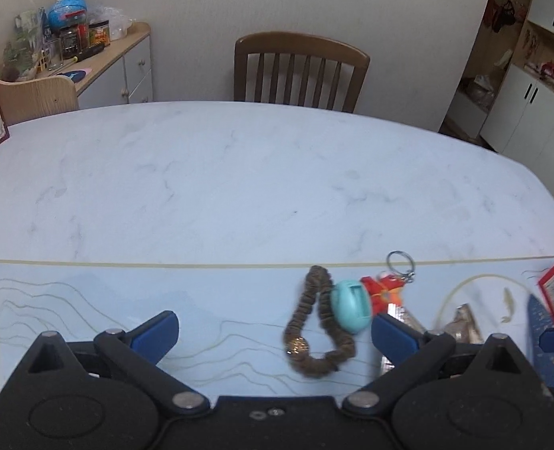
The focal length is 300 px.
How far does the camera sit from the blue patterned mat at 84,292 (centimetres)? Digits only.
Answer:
20.0
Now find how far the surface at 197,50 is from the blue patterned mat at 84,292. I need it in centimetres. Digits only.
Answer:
97.7
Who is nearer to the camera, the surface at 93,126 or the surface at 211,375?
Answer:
surface at 211,375
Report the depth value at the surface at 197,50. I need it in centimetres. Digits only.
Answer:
89.8
